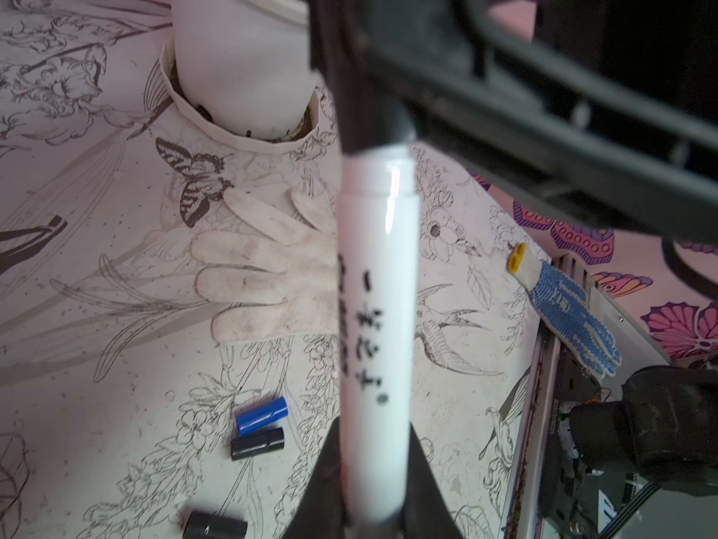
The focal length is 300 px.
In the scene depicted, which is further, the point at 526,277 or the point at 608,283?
the point at 608,283

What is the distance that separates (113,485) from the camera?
183mm

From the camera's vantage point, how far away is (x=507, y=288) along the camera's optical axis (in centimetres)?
41.9

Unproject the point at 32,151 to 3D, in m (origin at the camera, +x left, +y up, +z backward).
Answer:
(0.242, 0.083, -0.235)

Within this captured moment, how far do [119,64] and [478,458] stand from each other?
1.627 ft

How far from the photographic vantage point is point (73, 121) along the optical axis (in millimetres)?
256

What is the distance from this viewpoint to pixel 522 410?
0.341 meters

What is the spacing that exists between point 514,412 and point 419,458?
323mm

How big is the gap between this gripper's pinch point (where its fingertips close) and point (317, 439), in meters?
0.165

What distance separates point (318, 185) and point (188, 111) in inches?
5.42

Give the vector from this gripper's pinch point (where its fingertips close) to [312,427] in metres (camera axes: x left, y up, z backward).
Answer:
(0.040, -0.067, -0.144)

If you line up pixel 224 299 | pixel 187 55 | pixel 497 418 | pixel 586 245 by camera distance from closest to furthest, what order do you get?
pixel 224 299
pixel 187 55
pixel 497 418
pixel 586 245

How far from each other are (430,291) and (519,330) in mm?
146

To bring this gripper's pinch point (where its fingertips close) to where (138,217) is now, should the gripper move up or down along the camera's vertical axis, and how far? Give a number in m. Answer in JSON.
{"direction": "up", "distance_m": 0.088}

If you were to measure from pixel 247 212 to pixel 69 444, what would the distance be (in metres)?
0.188

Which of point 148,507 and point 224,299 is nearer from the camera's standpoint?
point 148,507

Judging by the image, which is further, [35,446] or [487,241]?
[487,241]

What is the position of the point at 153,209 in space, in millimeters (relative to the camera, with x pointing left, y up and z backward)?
(168, 46, -256)

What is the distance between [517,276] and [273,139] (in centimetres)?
37.1

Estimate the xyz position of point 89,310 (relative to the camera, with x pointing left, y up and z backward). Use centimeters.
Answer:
(17.9, -2.5, -21.1)

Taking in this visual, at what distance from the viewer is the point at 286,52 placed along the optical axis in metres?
0.249

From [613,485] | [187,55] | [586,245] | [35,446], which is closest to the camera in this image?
[35,446]

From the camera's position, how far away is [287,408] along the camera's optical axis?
238 mm

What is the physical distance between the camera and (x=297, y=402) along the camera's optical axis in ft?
0.797

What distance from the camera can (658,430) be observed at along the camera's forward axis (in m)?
0.251

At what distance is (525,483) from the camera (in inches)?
11.91

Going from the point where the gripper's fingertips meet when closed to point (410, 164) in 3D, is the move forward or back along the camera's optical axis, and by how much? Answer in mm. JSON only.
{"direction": "back", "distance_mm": 52}
